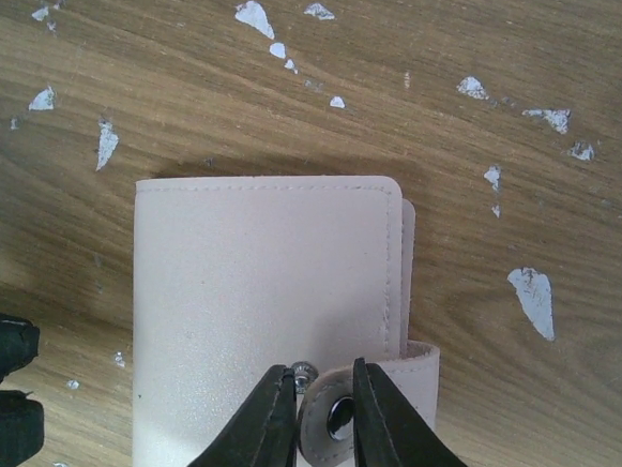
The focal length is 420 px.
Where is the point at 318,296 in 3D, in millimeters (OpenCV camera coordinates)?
(2, 16, 106)

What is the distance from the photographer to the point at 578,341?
0.384 ft

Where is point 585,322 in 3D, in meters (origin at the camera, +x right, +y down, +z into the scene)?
(0.079, 0.026, 0.117)

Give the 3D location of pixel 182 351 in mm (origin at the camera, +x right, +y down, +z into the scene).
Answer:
(-34, 31, 110)

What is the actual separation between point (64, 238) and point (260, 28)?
0.289 feet

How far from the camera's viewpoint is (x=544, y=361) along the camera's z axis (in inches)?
4.66

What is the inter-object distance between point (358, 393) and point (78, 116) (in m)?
0.117

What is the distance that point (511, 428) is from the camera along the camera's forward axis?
12.0 cm

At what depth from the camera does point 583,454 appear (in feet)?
0.386

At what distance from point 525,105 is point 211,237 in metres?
0.094

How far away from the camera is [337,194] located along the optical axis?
10.6 centimetres

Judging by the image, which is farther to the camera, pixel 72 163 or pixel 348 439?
pixel 72 163

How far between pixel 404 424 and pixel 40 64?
0.145 metres

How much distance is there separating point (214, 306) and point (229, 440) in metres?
0.051

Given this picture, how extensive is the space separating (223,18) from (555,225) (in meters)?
0.114

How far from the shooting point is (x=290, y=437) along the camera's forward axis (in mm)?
62

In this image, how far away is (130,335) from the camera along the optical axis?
131mm

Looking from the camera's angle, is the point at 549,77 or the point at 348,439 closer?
the point at 348,439

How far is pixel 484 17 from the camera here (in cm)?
11.8

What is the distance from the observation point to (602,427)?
117mm
